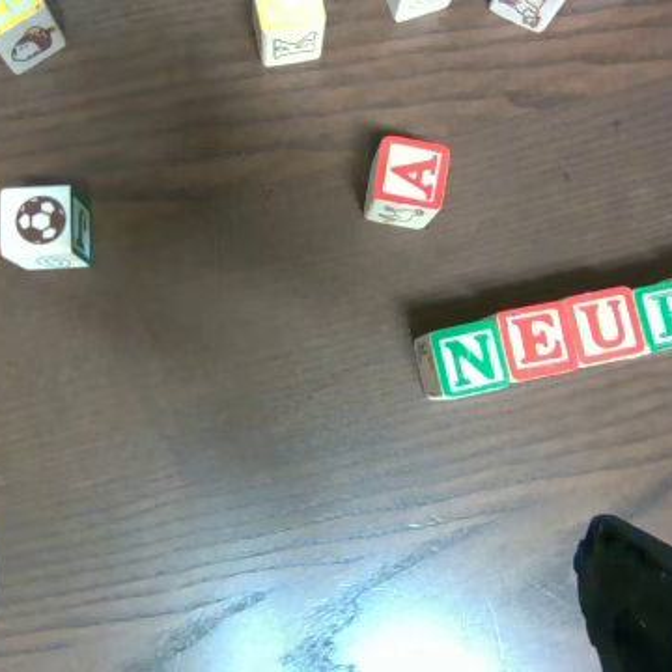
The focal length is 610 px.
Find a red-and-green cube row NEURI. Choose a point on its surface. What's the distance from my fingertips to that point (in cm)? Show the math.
Where the fingertips would meet: at (273, 554), depth: about 9.5 cm
Red-and-green cube row NEURI: at (600, 327), depth: about 25.7 cm
Forward = object depth - fingertip depth = 25.7 - 9.5 = 16.2 cm
Right of the fingertips: about 13.7 cm
Down from the fingertips: about -3.9 cm
Straight-line distance = sqrt(forward^2 + right^2 + down^2) = sqrt(16.2^2 + 13.7^2 + (-3.9)^2) = 21.6 cm
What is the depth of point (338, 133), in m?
0.295
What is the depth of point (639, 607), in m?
0.076
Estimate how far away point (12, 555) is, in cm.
27.1
